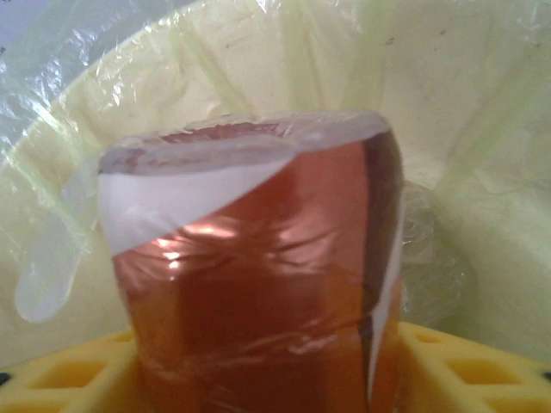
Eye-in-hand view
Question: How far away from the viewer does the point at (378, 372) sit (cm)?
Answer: 7.3 cm

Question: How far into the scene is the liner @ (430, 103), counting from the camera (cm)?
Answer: 16.5 cm

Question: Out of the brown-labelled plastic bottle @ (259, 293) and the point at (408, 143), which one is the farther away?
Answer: The point at (408, 143)

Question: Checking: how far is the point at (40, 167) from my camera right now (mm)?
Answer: 136 mm

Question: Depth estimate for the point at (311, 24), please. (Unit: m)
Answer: 0.139 m

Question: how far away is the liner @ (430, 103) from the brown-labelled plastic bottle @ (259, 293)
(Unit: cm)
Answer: 14.7 cm

